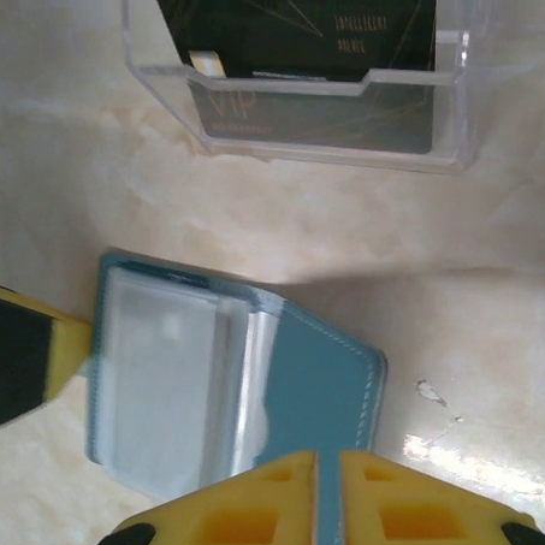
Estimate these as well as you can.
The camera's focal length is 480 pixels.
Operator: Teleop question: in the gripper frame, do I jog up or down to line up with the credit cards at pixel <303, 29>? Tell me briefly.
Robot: Shift up.
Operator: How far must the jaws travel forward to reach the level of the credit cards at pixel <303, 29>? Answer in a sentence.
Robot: Measured along the approach axis, the fingertips are short of the credit cards at pixel <303, 29> by 7.8 centimetres.
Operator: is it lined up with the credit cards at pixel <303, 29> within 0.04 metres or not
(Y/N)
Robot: N
